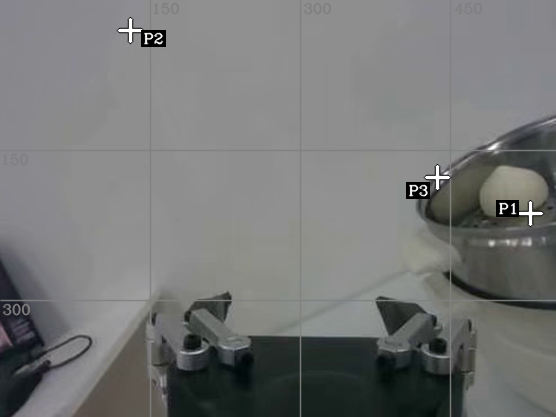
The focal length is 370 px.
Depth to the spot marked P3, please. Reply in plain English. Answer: The spot marked P3 has a depth from the camera of 0.474m.
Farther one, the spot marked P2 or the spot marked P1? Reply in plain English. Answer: Seen from the camera, of the spot marked P2 and the spot marked P1 the further one is the spot marked P2.
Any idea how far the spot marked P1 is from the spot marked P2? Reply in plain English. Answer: Taking depth into account, the spot marked P1 and the spot marked P2 are 0.691m apart.
